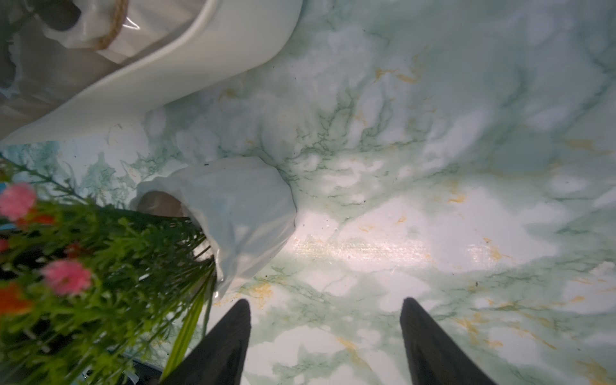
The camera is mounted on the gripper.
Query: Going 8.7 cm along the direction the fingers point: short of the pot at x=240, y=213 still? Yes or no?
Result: no
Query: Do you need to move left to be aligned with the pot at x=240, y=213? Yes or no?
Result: yes
